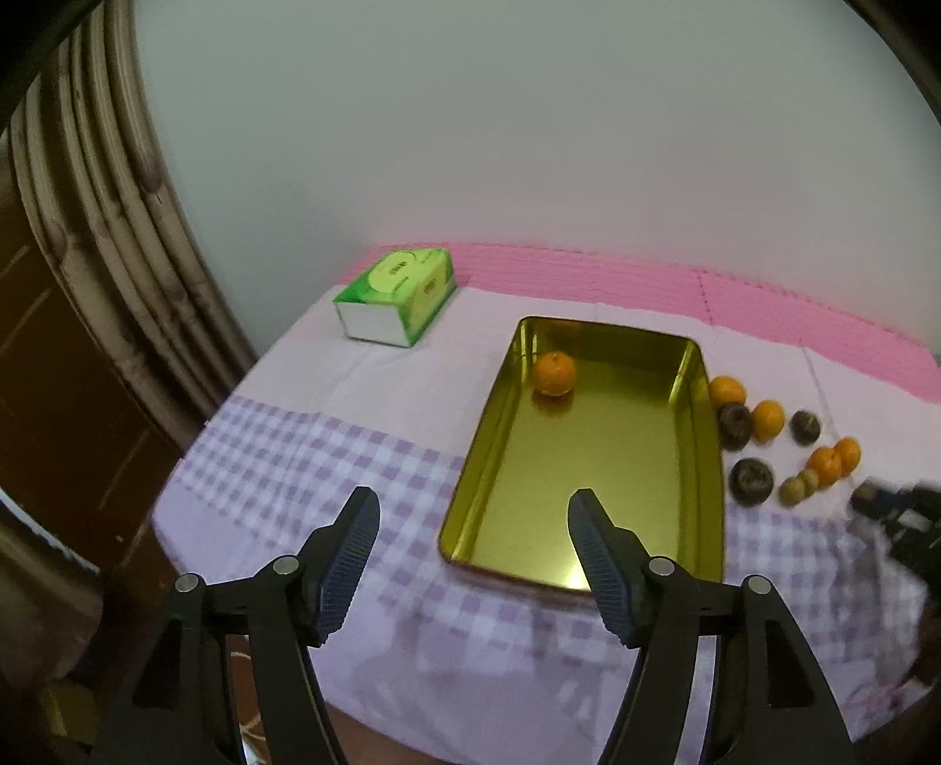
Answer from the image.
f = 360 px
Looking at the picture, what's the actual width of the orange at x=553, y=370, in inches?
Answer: 1.6
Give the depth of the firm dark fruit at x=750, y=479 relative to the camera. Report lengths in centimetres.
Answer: 22.2
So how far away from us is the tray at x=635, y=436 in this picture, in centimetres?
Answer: 29.9
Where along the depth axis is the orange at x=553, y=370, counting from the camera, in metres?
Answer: 0.323
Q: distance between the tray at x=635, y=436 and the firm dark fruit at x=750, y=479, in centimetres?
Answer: 11.4
